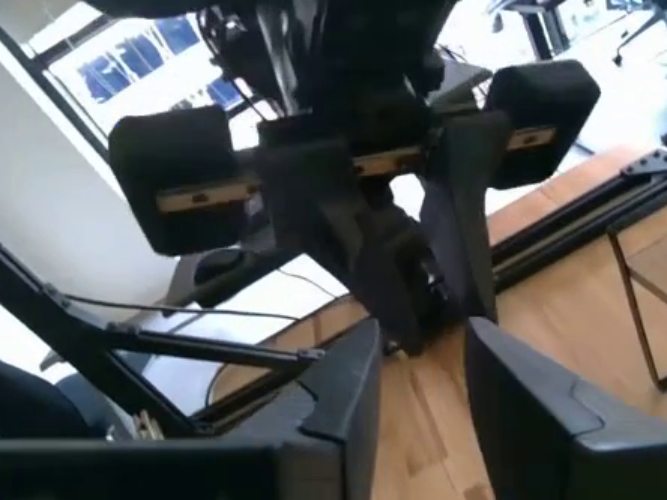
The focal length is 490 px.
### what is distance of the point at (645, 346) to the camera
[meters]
0.382 m

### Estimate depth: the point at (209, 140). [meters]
0.160 m

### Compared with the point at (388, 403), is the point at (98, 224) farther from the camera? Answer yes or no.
Yes

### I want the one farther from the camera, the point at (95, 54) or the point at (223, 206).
The point at (95, 54)

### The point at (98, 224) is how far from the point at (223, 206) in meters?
3.574 m

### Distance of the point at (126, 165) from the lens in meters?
0.154 m

